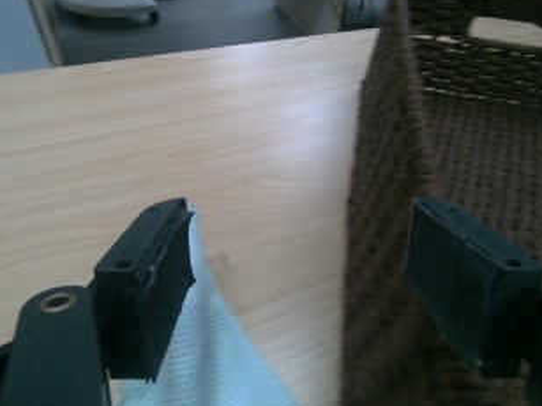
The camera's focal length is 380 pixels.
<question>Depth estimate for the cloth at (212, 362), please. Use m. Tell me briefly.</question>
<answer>Approximately 0.202 m.</answer>
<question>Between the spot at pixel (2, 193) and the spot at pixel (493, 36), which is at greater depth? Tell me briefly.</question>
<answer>Looks like the spot at pixel (493, 36).</answer>
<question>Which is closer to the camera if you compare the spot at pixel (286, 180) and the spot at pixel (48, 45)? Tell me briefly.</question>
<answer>I'd say the spot at pixel (286, 180).</answer>
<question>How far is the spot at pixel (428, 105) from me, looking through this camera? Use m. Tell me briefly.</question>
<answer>Looks like 0.406 m.</answer>
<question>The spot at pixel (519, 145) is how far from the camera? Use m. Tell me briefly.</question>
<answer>Maybe 0.371 m.</answer>
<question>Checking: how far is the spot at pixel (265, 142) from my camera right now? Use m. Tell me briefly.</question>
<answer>0.355 m.</answer>
